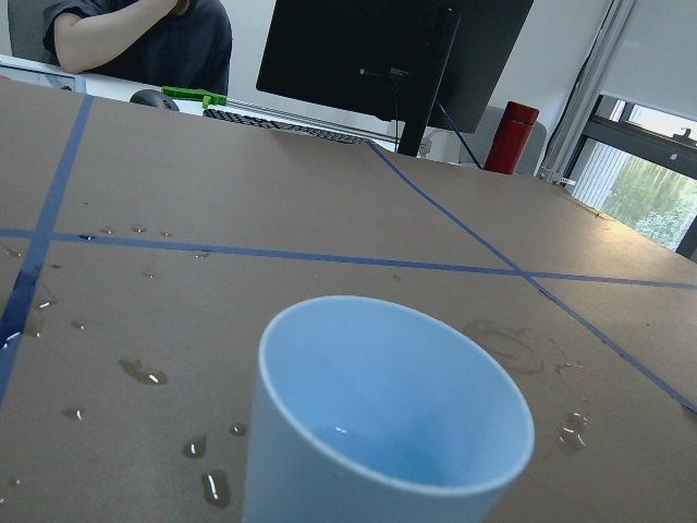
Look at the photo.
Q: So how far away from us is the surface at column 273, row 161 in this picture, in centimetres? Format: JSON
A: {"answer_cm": 59.1}
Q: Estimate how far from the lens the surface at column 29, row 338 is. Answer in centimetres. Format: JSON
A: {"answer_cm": 23.0}
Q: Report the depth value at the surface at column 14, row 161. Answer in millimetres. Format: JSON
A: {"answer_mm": 396}
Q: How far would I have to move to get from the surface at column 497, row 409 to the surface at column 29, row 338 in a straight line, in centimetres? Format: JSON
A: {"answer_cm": 20.6}
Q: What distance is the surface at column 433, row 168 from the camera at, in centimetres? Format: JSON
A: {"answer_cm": 79.4}
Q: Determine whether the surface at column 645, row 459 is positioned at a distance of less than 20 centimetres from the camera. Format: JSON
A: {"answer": false}
